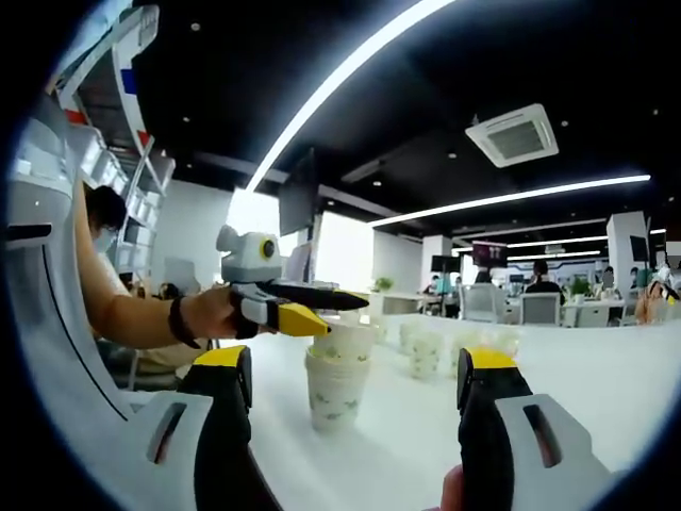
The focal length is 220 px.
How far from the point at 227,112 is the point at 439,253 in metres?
6.23

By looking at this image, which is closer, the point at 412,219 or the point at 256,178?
the point at 256,178

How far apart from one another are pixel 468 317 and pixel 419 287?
5.01m

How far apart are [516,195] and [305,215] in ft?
12.33

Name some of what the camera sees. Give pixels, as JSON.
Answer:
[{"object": "desk", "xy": [596, 383]}]

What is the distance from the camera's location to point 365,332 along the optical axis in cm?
19.6

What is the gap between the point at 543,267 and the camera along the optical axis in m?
1.64

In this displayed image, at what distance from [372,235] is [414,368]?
6.20 metres

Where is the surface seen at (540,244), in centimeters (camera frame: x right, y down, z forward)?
(572.5, -12.5, 504.2)

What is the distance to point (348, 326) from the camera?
19.3cm

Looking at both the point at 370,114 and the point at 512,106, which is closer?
the point at 512,106

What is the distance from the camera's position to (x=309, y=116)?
2.10 meters

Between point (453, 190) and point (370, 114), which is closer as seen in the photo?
point (370, 114)

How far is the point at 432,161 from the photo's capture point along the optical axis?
3.11 m

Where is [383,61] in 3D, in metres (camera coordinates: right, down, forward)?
(0.303, -1.732, 1.534)

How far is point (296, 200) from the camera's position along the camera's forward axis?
114.8 centimetres

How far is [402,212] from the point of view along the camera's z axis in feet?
17.96

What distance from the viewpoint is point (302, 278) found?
3.953 ft
